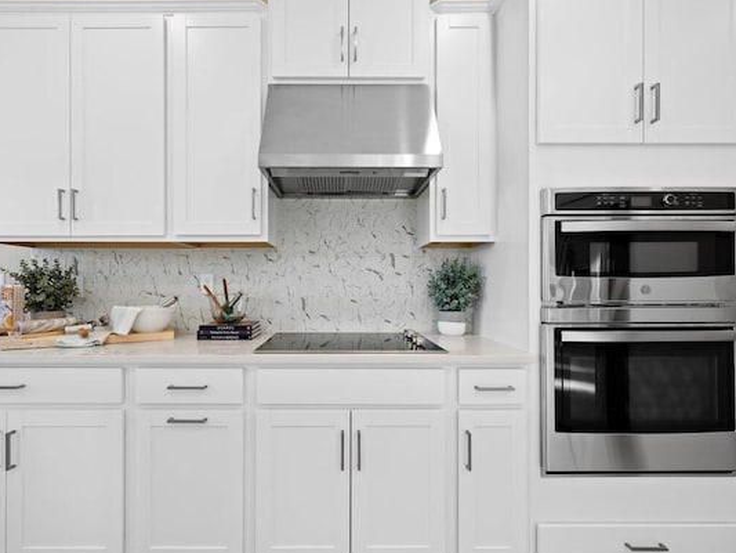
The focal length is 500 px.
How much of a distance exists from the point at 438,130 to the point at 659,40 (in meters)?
0.86

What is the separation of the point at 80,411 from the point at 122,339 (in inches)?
15.6

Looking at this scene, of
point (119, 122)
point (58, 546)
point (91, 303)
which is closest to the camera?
point (58, 546)

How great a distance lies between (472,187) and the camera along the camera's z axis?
229 cm

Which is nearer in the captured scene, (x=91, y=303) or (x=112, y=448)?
(x=112, y=448)

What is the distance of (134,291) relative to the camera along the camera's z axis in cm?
258

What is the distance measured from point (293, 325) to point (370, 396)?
88cm

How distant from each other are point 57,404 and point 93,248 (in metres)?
0.97

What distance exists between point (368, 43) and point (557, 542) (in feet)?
7.07

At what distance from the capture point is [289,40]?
2.19 meters

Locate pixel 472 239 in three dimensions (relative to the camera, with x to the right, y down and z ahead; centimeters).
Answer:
(47, -16, 230)

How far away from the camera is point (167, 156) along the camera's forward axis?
2196 mm

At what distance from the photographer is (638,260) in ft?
6.34

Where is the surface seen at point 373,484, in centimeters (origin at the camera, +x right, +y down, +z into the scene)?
(2, 78, 187)

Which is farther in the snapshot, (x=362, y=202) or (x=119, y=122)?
(x=362, y=202)

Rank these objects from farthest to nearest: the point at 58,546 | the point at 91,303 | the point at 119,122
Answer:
the point at 91,303, the point at 119,122, the point at 58,546

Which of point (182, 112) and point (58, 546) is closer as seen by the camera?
point (58, 546)

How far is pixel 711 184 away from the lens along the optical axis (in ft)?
6.56

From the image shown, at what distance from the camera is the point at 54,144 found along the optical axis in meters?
2.15

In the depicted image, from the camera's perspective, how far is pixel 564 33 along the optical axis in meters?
1.95

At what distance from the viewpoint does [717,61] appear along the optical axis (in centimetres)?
198

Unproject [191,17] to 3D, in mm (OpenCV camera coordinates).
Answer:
(-780, -1141, 2188)

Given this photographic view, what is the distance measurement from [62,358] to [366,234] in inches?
59.4
